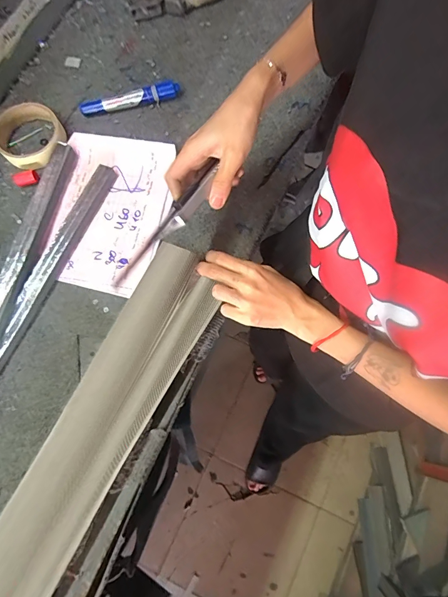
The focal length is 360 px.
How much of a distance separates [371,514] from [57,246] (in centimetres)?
104.0

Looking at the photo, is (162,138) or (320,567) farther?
(320,567)

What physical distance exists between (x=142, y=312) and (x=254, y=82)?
0.26m

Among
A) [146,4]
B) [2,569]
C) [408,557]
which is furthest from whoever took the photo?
[408,557]

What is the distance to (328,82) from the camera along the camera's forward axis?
19.56 inches

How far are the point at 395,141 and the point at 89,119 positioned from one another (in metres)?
0.46

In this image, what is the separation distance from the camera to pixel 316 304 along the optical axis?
1.309ft

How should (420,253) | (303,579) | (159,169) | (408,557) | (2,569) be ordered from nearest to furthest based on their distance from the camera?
(420,253), (2,569), (159,169), (408,557), (303,579)

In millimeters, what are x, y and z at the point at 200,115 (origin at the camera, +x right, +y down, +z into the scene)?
(-31, -256, 510)

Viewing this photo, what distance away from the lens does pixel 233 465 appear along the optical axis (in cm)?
123.4

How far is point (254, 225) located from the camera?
1.490 feet

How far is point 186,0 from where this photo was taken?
21.48 inches

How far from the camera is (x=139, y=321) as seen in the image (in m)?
0.41

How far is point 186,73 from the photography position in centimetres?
53.5

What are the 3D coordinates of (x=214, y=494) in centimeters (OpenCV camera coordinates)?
(-3.1, 68.8, 123.2)

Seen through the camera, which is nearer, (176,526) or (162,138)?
(162,138)

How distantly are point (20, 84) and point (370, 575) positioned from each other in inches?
50.95

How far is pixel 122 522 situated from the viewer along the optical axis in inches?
14.82

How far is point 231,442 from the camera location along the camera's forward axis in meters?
1.26

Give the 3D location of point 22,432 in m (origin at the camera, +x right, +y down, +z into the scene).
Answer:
(-0.221, 0.149, 0.404)

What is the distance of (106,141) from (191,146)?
0.19 metres

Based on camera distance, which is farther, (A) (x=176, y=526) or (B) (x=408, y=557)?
(A) (x=176, y=526)

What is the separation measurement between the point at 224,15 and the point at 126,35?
0.15m
